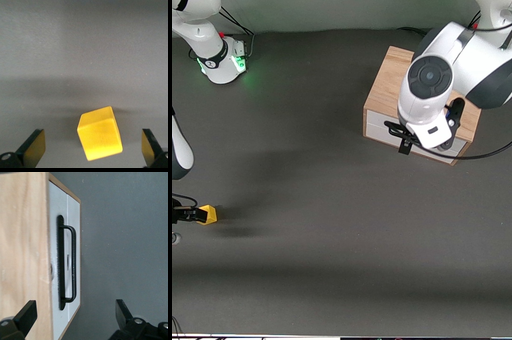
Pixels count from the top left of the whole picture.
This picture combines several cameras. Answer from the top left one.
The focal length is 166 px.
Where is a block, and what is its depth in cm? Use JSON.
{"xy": [99, 133], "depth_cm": 20.8}
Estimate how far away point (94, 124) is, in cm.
20.8
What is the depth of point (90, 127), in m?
0.21
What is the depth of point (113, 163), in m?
0.27
